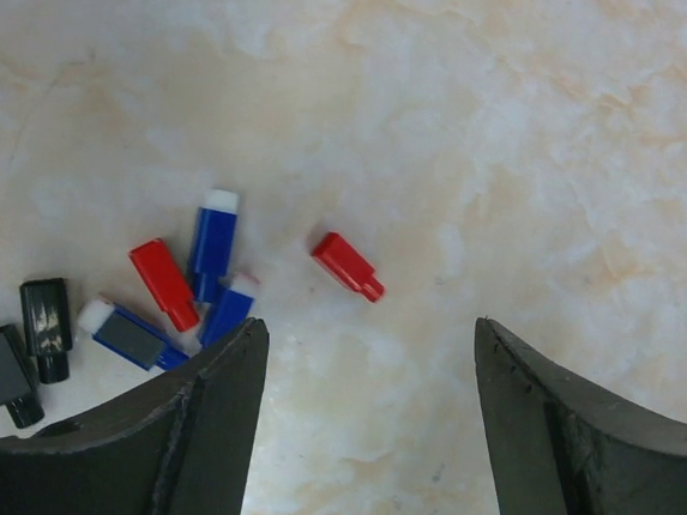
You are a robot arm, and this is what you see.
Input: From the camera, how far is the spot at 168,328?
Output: around 19.5 cm
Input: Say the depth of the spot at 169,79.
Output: around 18.7 cm
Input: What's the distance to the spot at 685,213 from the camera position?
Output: around 31.4 cm
